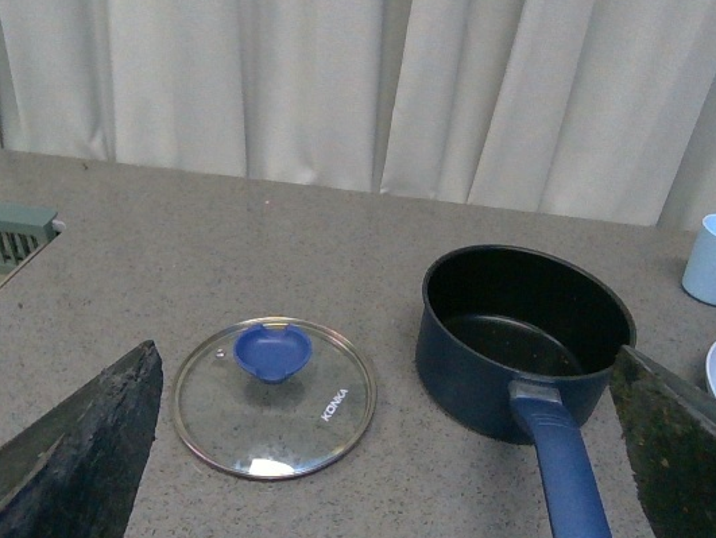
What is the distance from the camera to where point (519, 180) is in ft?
2.411

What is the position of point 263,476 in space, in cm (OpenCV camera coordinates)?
(-6.7, 14.6, 37.6)

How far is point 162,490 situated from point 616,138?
64.9 cm

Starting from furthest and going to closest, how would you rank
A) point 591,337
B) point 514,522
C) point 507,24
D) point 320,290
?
point 507,24, point 320,290, point 591,337, point 514,522

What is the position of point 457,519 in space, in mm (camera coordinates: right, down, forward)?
(68, 171, 371)

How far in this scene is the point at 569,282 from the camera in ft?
1.624

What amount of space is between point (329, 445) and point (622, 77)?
551 mm

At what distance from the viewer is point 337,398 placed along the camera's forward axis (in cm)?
44.7

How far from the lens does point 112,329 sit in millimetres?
493

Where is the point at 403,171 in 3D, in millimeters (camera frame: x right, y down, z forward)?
(62, -133, 742)

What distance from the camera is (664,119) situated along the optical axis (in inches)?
26.44

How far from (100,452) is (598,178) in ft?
2.484

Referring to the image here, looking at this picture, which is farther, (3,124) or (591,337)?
(3,124)

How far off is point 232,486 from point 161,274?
0.904 ft

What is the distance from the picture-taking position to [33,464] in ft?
0.215

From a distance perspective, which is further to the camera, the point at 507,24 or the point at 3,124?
the point at 3,124

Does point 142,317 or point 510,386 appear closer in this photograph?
point 510,386

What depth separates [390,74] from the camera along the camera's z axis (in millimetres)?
685

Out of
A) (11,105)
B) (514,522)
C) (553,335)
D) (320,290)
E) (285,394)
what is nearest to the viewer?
(514,522)

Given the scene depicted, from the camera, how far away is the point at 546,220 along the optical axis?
746mm

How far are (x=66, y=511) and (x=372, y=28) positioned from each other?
2.156 ft

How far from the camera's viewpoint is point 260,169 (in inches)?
30.52

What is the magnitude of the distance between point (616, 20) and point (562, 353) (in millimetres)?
394
